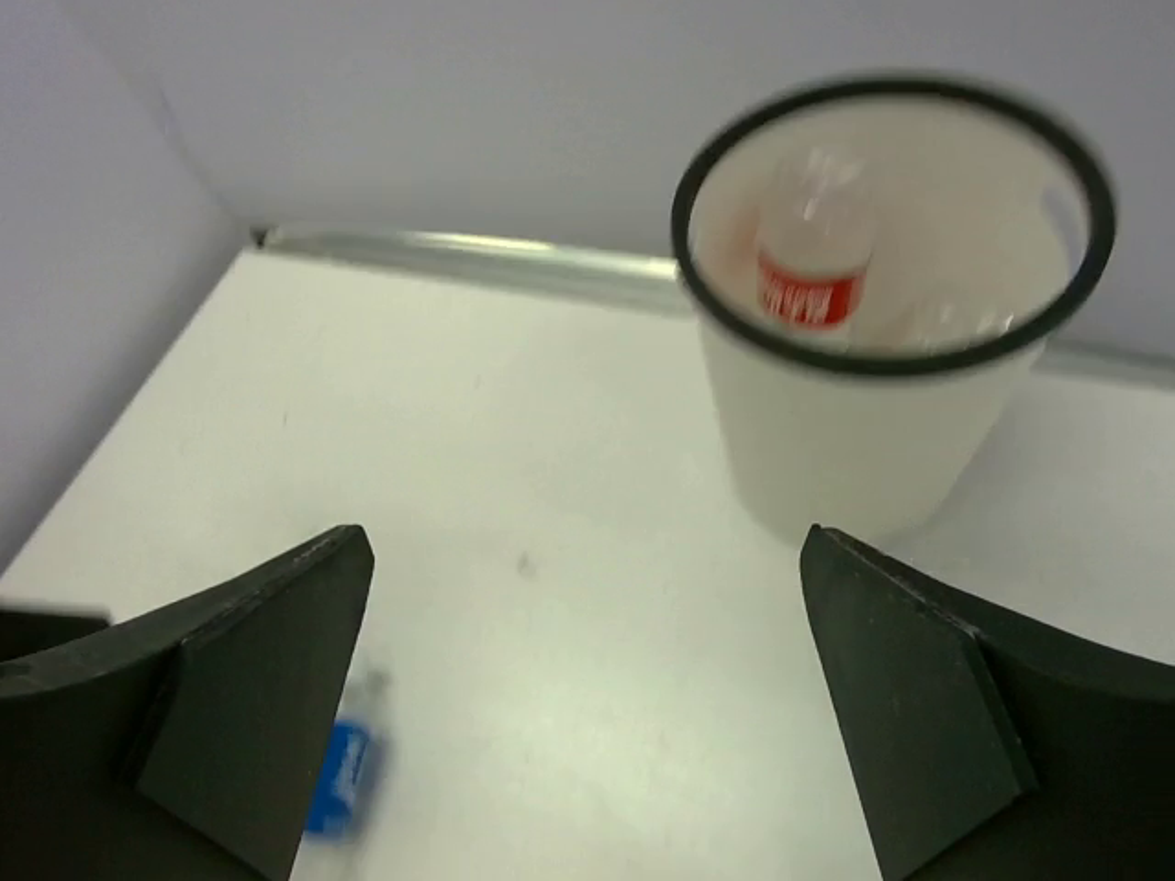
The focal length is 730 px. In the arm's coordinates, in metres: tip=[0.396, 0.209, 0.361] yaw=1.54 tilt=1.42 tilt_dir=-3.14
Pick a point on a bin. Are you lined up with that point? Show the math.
Bin: pixel (863, 443)
Where the gripper would land if it went straight down: (709, 771)
Offset right in the image ≈ 0.099 m
Offset up in the image ≈ 0.126 m
Image right, in the arm's axes = (cos(yaw), sin(yaw)) = (cos(1.54), sin(1.54)) = (0.031, 1.000)
Image up, in the arm's axes = (-sin(yaw), cos(yaw)) = (-1.000, 0.031)
Move = offset right * image right + offset up * image up = 0.099 * (0.031, 1.000) + 0.126 * (-1.000, 0.031) = (-0.123, 0.103) m
Target = tip + move = (0.396, 0.209) + (-0.123, 0.103) = (0.273, 0.312) m
Length of the move = sqrt((-0.123)^2 + 0.103^2) = 0.160 m
Lined up (within 0.02 m)? 0.160 >= 0.02, so no
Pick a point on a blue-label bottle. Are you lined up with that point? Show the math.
Blue-label bottle: pixel (344, 773)
Where the gripper would land if it went straight down: (709, 771)
Offset right in the image ≈ -0.227 m
Offset up in the image ≈ -0.001 m
Image right, in the arm's axes = (cos(yaw), sin(yaw)) = (cos(1.54), sin(1.54)) = (0.031, 1.000)
Image up, in the arm's axes = (-sin(yaw), cos(yaw)) = (-1.000, 0.031)
Move = offset right * image right + offset up * image up = -0.227 * (0.031, 1.000) + (-0.001) * (-1.000, 0.031) = (-0.006, -0.227) m
Target = tip + move = (0.396, 0.209) + (-0.006, -0.227) = (0.390, -0.018) m
Length of the move = sqrt((-0.006)^2 + (-0.227)^2) = 0.227 m
Lined up (within 0.02 m)? 0.227 >= 0.02, so no
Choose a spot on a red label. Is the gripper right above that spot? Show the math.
Red label: pixel (808, 276)
Where the gripper would land if it went straight down: (709, 771)
Offset right in the image ≈ 0.088 m
Offset up in the image ≈ 0.227 m
Image right, in the arm's axes = (cos(yaw), sin(yaw)) = (cos(1.54), sin(1.54)) = (0.031, 1.000)
Image up, in the arm's axes = (-sin(yaw), cos(yaw)) = (-1.000, 0.031)
Move = offset right * image right + offset up * image up = 0.088 * (0.031, 1.000) + 0.227 * (-1.000, 0.031) = (-0.224, 0.095) m
Target = tip + move = (0.396, 0.209) + (-0.224, 0.095) = (0.172, 0.304) m
Length of the move = sqrt((-0.224)^2 + 0.095^2) = 0.243 m
Lined up (within 0.02 m)? 0.243 >= 0.02, so no
